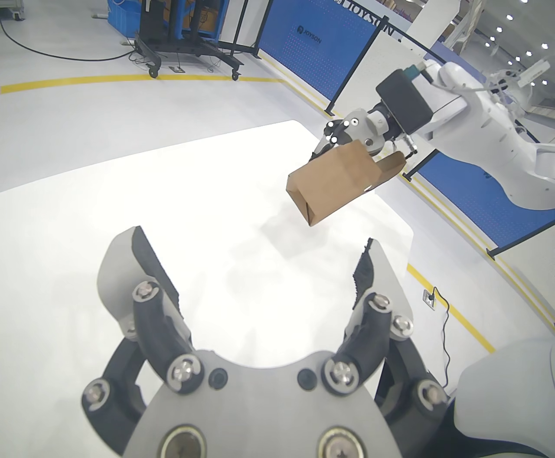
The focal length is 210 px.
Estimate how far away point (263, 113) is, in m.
2.080
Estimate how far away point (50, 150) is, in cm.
97.6
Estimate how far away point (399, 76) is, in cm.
21.4
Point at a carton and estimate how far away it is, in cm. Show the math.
Pixel: (339, 182)
Edges: (330, 148), (359, 196)
Apparent size = √((359 - 330)² + (196 - 148)²) = 56 px
Actual size ≈ 8.0 cm
Distance = focal length × actual size / apparent size = 210 × 8.0 / 56 = 30.0 cm
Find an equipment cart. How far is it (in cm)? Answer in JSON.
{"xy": [181, 38], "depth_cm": 198.3}
